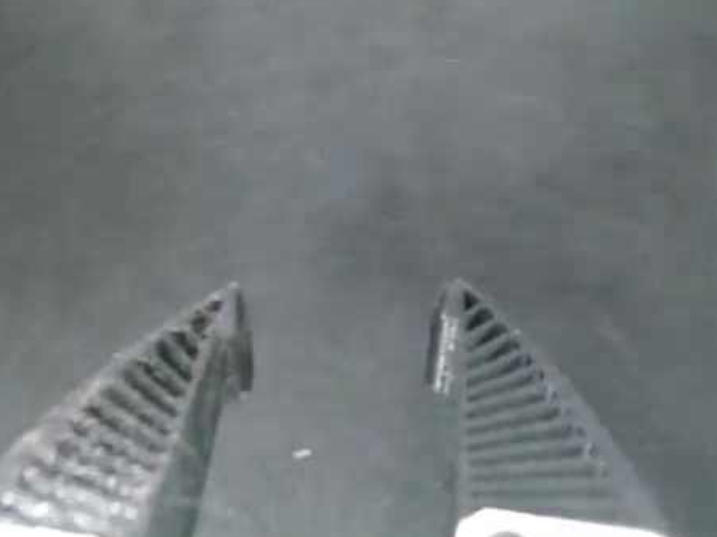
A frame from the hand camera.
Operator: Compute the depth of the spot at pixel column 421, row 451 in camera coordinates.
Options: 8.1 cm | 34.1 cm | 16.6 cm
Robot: 16.6 cm
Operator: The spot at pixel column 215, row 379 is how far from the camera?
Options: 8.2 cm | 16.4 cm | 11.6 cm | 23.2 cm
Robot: 11.6 cm
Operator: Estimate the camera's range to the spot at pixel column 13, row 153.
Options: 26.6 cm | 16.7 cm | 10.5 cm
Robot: 16.7 cm
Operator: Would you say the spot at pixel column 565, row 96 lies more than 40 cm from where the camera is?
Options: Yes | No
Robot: No
